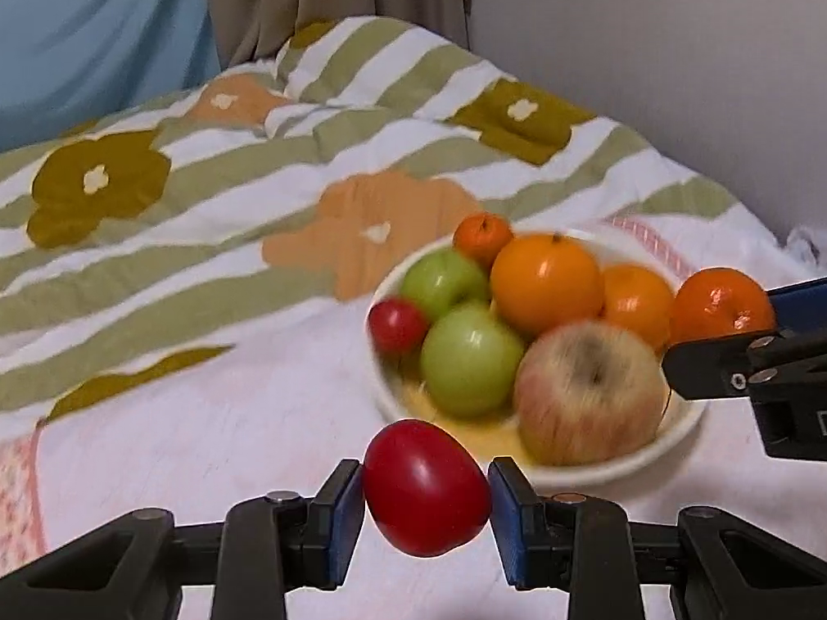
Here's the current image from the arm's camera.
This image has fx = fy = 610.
Q1. The red fruit located at (427,493) and the large orange located at (545,279): which of them is farther from the lens?
A1. The large orange

Q2. I'd like to know the distance between the red fruit located at (427,493) and the large orange located at (545,279).
A2. ~0.189 metres

Q3. How wide must the gripper open to fit around the red fruit located at (427,493)?
A3. ~0.027 metres

